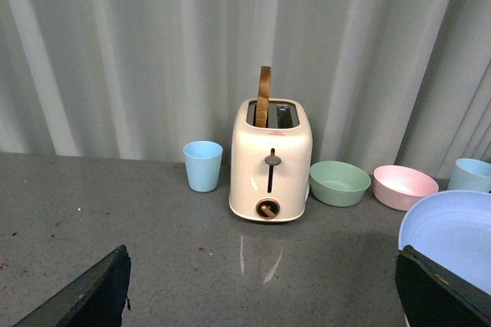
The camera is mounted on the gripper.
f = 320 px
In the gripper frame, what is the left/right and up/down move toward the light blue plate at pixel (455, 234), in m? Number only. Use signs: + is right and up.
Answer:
0.257, -0.167
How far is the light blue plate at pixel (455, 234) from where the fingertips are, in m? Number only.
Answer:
0.380
